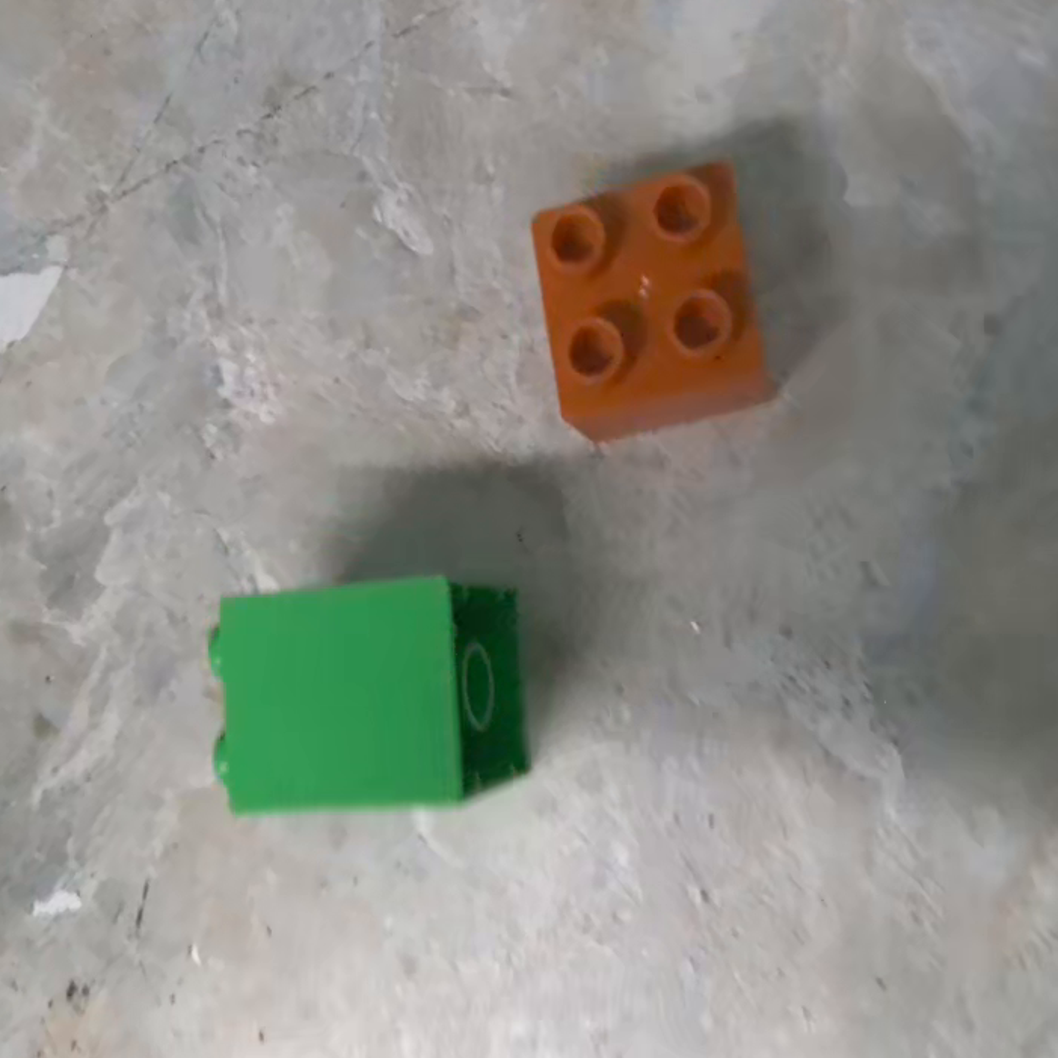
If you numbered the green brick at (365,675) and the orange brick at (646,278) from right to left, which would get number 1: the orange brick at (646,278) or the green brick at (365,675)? the orange brick
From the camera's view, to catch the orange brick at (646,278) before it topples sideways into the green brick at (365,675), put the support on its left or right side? left
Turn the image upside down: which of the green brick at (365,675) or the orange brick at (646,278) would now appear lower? the orange brick
